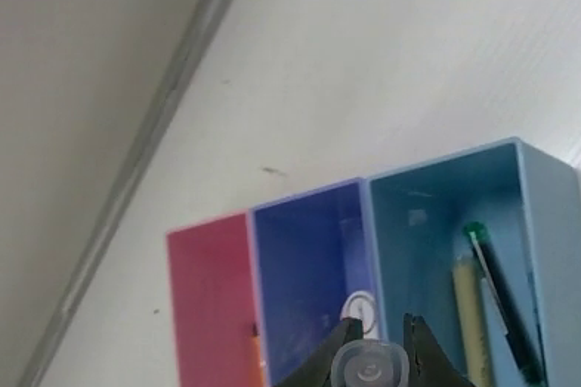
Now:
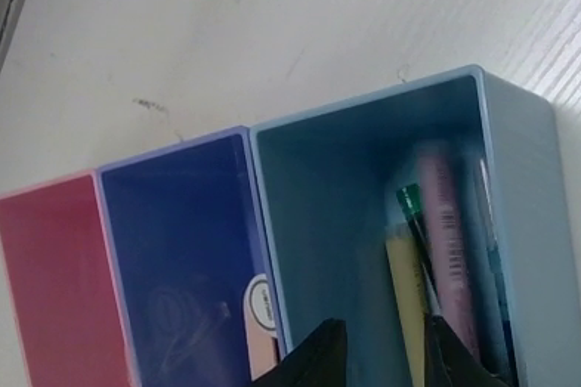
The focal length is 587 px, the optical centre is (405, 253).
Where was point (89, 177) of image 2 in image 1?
[244, 215]
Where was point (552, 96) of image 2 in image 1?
[576, 163]
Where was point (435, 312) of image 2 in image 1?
[488, 324]
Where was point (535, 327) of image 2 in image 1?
[557, 312]
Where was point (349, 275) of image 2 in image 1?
[426, 289]
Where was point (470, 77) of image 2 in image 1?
[513, 145]
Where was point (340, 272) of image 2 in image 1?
[420, 285]
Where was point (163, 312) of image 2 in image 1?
[286, 316]
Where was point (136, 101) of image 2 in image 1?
[263, 169]
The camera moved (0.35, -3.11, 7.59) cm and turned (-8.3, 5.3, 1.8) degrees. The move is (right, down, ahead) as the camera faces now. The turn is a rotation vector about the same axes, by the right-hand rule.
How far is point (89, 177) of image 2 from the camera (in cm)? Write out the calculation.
Match in image 1: (244, 215)
Lens distortion: small
With the camera's turn undone = (244, 215) rotated by (8.3, -5.3, -1.8) degrees = (177, 132)
Shift in x = 177 - 89 = 88 px
Pixels from centre = 177 - 405 = -228 px
Depth = (focal length * move right - pixels from centre * move ahead) / shift = (587 * 0.35 - (-228) * 7.59) / 88 = (205.45 - (-1730.52)) / 88 = 1935.97 / 88 = 22.0 cm
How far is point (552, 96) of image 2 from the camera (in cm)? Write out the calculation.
Match in image 1: (576, 163)
Lens distortion: small
With the camera's turn undone = (576, 163) rotated by (8.3, -5.3, -1.8) degrees = (519, 72)
Shift in x = 519 - 552 = -33 px
Pixels from centre = 519 - 405 = 114 px
Depth = (focal length * move right - pixels from centre * move ahead) / shift = (587 * 0.35 - 114 * 7.59) / (-33) = (205.45 - 865.26) / (-33) = -659.81 / (-33) = 20.0 cm
